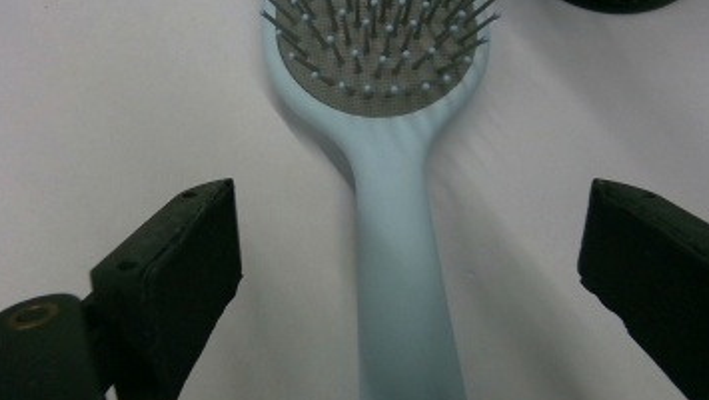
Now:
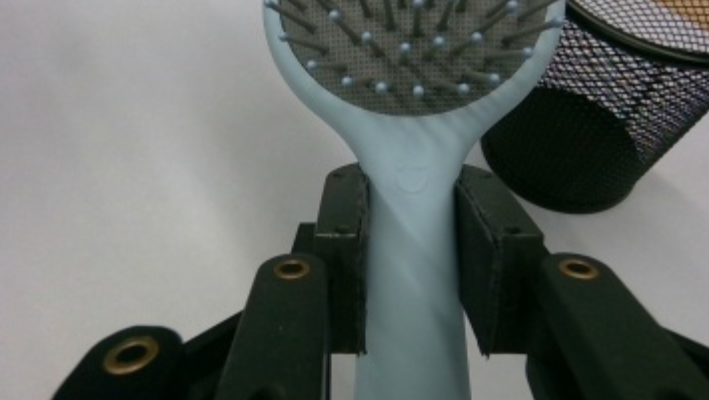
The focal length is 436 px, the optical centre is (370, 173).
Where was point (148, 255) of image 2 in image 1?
[58, 83]
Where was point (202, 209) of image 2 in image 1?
[120, 21]
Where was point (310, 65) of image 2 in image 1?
moved
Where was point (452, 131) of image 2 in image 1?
moved
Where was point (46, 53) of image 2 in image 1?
out of view
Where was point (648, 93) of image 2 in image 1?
out of view
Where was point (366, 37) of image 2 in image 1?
moved
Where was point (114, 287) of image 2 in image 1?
[20, 124]
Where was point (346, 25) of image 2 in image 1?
moved
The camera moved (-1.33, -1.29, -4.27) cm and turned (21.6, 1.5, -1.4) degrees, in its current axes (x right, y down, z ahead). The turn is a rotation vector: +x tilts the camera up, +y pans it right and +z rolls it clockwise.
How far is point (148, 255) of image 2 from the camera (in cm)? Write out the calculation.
Same point in image 1: (58, 83)
Lens distortion: small
Without the rotation = (58, 83) rotated by (-21.6, -1.5, 1.4) degrees = (44, 241)
Disparity in x = 44 − 148 = -104 px
Pixels from centre = 44 − 370 = -326 px
Depth = (focal length × move right − pixels from centre × move ahead) ÷ disparity = (436 × (-1.33) − (-326) × (-4.27)) ÷ (-104) = (-579.88 − 1392.02) ÷ (-104) = -1971.9 ÷ (-104) = 19.0 cm
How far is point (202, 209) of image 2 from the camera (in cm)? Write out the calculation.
Same point in image 1: (120, 21)
Lens distortion: small
Without the rotation = (120, 21) rotated by (-21.6, -1.5, 1.4) degrees = (121, 184)
Disparity in x = 121 − 202 = -81 px
Pixels from centre = 121 − 370 = -249 px
Depth = (focal length × move right − pixels from centre × move ahead) ÷ disparity = (436 × (-1.33) − (-249) × (-4.27)) ÷ (-81) = (-579.88 − 1063.23) ÷ (-81) = -1643.11 ÷ (-81) = 20.3 cm
